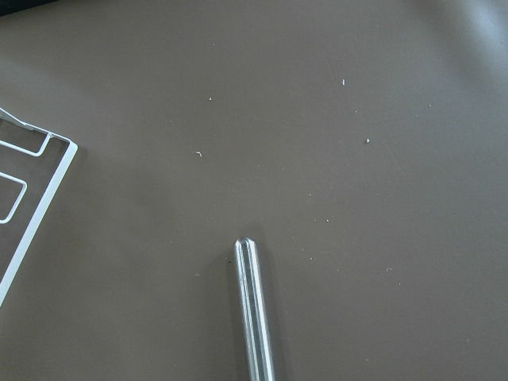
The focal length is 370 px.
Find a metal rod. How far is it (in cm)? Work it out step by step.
Position in the image: (256, 332)
Endpoints: (242, 311), (264, 308)
Apparent span = √((264 − 242)² + (311 − 308)²) = 22 px
Actual span ≈ 2.2 cm
Depth = focal length × actual span / apparent span = 370 × 2.2 / 22 = 37.0 cm
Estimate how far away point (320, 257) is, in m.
0.362
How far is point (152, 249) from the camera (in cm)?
36.3
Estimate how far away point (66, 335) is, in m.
0.345
